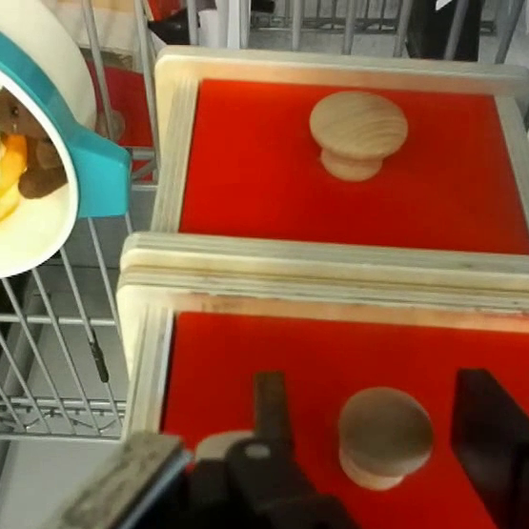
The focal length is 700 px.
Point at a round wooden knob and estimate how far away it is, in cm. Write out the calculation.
Pixel: (358, 125)
Edge pixels: (320, 146), (404, 118)
Apparent size = √((404 − 320)² + (146 − 118)²) = 89 px
True size ≈ 3.1 cm
Distance = focal length × true size / apparent size = 700 × 3.1 / 89 = 24.4 cm
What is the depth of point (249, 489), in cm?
11.5
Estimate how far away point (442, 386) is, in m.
0.197
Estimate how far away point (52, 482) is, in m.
1.113
